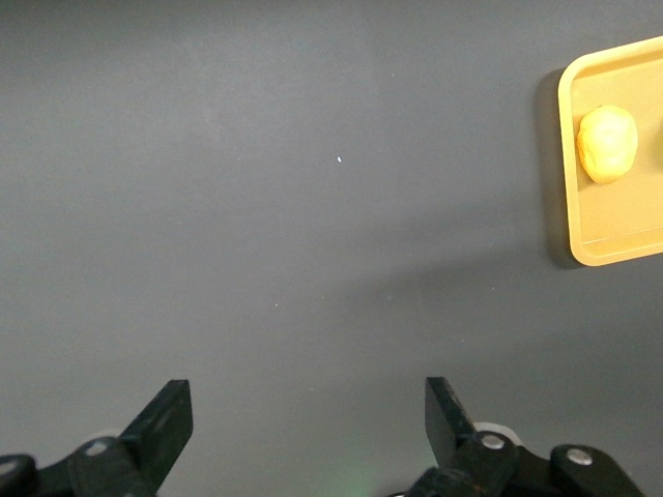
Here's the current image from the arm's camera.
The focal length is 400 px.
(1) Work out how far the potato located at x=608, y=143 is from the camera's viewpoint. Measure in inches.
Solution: 18.5 in.
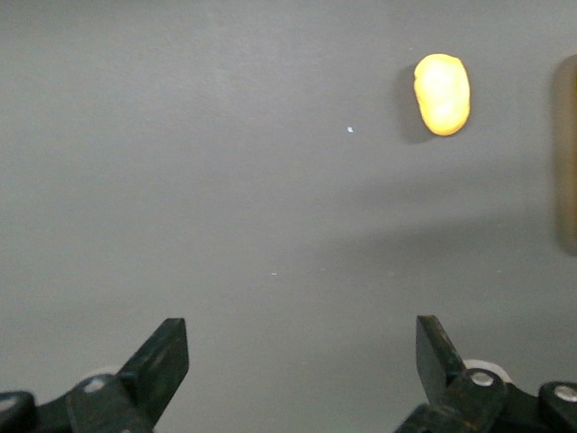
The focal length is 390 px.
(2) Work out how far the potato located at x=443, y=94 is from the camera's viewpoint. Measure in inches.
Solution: 17.3 in.
